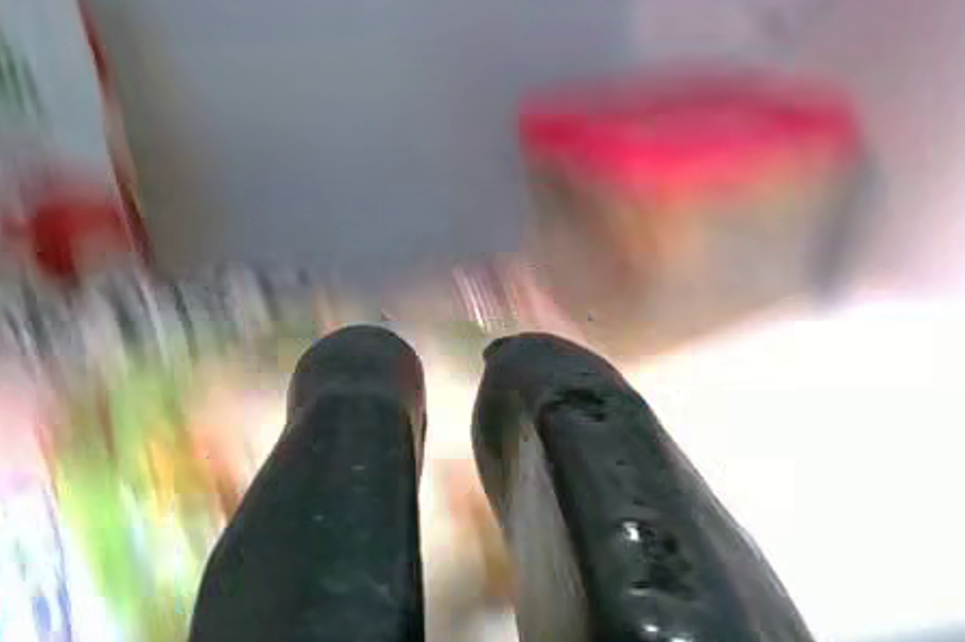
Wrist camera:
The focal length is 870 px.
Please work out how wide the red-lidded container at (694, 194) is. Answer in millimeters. About 103 mm.
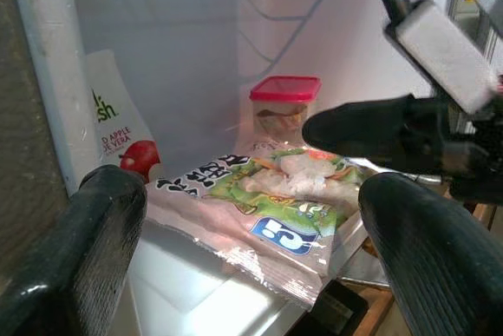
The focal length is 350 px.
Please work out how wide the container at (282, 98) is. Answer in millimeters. About 65 mm.
